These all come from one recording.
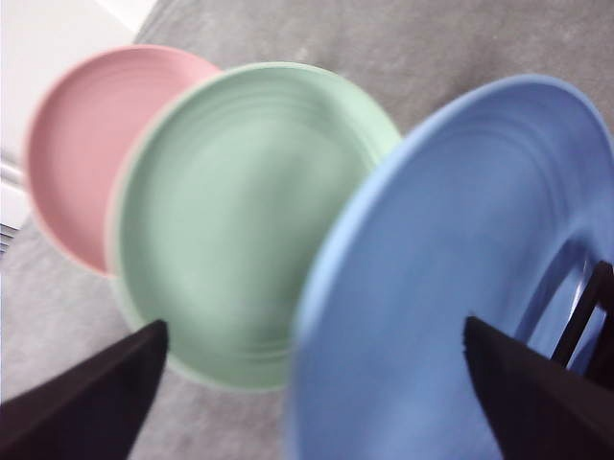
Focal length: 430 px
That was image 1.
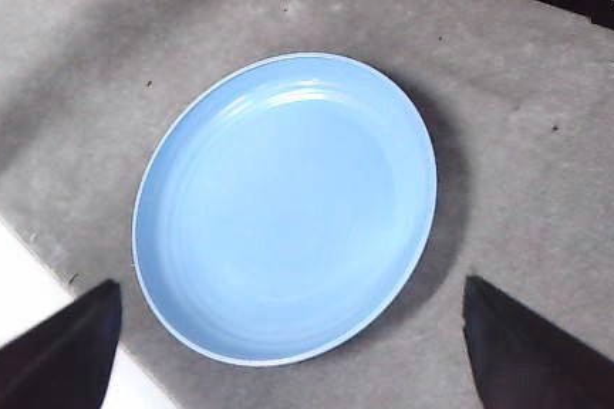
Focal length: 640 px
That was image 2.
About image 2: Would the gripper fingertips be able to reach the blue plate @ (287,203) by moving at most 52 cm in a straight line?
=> yes
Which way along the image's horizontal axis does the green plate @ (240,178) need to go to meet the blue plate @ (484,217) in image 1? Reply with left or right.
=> right
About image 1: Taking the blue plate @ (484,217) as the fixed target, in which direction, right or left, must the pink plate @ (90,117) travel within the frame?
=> right
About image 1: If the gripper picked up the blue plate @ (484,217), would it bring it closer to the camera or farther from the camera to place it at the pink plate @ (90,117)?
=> farther
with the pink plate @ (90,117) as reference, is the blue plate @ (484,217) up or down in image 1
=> down
